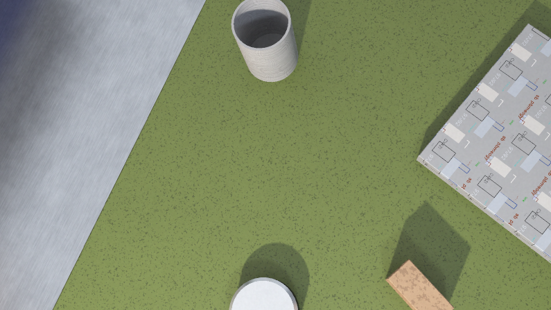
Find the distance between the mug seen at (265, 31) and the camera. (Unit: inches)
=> 33.4
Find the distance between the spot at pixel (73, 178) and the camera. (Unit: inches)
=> 61.0
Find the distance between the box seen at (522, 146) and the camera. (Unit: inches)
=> 30.0
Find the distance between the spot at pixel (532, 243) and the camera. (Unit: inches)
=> 29.0
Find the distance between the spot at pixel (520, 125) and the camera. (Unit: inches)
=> 30.2
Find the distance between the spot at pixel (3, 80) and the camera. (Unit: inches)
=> 64.3
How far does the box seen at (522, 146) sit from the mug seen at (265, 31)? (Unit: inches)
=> 14.5
